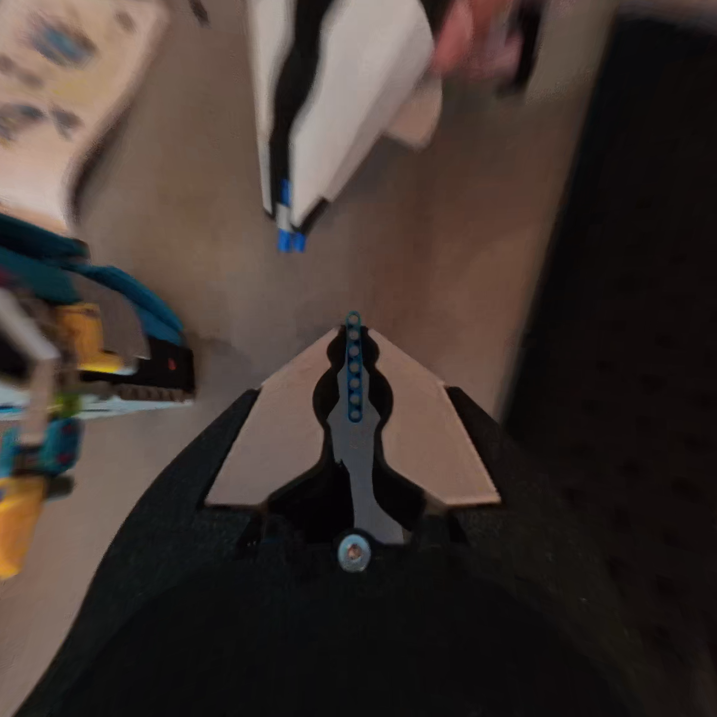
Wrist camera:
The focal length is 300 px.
the black perforated mat at (x=640, y=349)–the blue pins at (x=290, y=238) distance (inches) = 7
nearest pick (the black perforated mat at (x=640, y=349), the blue pins at (x=290, y=238)) = blue pins
farthest of the spot at pixel (x=616, y=684) and the spot at pixel (x=442, y=204) = spot at pixel (x=442, y=204)
3D distance between the spot at pixel (x=653, y=611) and the spot at pixel (x=356, y=253) (inches) = 9
camera depth of the spot at pixel (x=356, y=253) (inches) = 7
the spot at pixel (x=58, y=322) camera depth (inches) = 4
